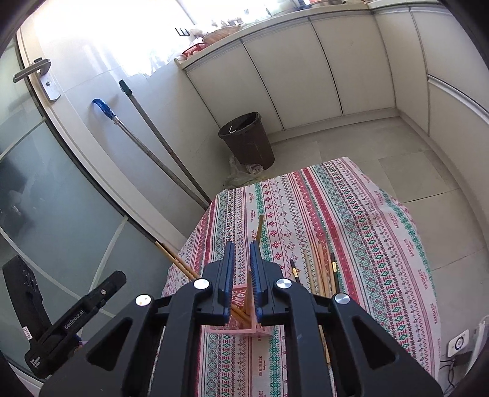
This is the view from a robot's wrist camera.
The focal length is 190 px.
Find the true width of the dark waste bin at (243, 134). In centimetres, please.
approx. 21.0cm
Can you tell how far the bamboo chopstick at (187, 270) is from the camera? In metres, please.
approx. 0.258m
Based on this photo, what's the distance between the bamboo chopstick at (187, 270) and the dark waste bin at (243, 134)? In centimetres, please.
approx. 78.9cm
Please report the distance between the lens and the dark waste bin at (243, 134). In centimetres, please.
approx. 90.6cm
